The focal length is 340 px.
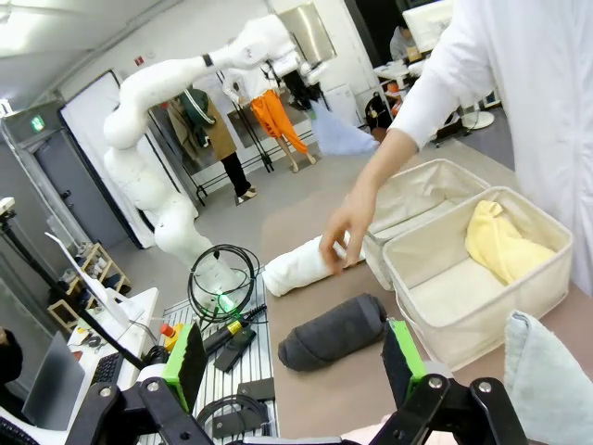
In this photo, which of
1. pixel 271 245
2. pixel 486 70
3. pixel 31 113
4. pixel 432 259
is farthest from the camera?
pixel 31 113

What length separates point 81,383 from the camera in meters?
0.945

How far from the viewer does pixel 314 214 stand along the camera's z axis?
107.0cm

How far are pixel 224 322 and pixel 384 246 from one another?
2.068ft

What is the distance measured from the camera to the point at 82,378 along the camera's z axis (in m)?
0.965

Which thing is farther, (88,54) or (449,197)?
(88,54)

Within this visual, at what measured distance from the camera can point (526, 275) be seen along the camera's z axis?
1.281 ft

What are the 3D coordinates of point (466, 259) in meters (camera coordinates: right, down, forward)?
(0.353, 0.062, 0.639)

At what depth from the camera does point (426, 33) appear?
8.532ft

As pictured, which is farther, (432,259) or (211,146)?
(211,146)

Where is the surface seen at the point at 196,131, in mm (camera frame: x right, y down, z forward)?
(-1176, -1154, 3733)

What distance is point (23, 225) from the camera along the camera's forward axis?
8.737ft

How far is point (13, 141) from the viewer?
2830 millimetres

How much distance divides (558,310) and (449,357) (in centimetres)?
22.4

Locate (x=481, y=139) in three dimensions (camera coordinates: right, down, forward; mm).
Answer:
(1697, -827, 2708)

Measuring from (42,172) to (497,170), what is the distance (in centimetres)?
486.1

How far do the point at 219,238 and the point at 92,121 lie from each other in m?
2.293

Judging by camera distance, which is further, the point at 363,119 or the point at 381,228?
the point at 363,119

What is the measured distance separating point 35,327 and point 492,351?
3044 mm

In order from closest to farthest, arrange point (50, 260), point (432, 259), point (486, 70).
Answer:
point (486, 70) < point (432, 259) < point (50, 260)

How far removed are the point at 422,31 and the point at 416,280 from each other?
113.94 inches

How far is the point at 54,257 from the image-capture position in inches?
117.21

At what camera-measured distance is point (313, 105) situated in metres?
0.946
